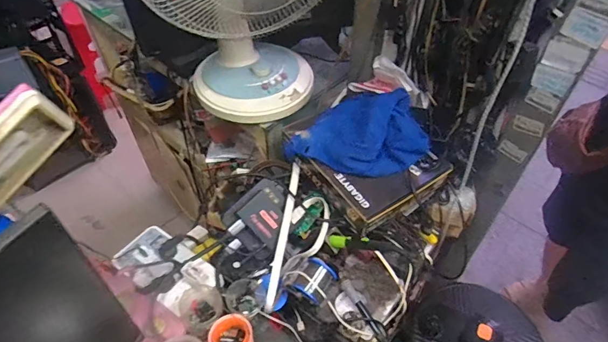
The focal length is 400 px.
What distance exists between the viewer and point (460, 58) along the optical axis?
27.41 inches

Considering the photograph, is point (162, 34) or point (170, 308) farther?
point (162, 34)

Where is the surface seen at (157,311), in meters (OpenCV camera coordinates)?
(-0.238, 0.229, 0.687)

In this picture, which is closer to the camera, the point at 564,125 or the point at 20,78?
the point at 564,125

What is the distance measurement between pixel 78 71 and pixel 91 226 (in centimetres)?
80.4

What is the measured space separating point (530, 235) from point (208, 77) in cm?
198.1

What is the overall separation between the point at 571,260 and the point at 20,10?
250.3 centimetres

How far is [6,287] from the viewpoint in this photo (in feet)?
2.183

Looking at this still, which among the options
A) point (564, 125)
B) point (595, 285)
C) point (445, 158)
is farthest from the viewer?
point (595, 285)

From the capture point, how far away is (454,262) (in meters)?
1.161

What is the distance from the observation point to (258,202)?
748 millimetres

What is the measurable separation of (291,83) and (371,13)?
23.5 cm

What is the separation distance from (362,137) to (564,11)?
1.253ft

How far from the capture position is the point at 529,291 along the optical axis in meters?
1.711

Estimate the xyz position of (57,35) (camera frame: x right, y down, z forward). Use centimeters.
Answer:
(-111.7, -61.9, 195.1)

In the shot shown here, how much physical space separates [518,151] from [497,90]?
0.156 m

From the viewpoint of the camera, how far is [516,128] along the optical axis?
0.749 meters

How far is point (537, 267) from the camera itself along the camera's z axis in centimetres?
199.3

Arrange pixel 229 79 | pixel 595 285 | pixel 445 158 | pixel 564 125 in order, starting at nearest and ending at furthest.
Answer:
pixel 445 158 < pixel 229 79 < pixel 564 125 < pixel 595 285

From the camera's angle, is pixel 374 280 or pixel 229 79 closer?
pixel 374 280

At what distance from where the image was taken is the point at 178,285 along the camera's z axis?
2.408ft

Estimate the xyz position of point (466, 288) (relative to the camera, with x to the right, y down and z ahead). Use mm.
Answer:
(351, 251, 838)

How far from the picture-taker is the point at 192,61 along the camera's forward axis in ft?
3.400
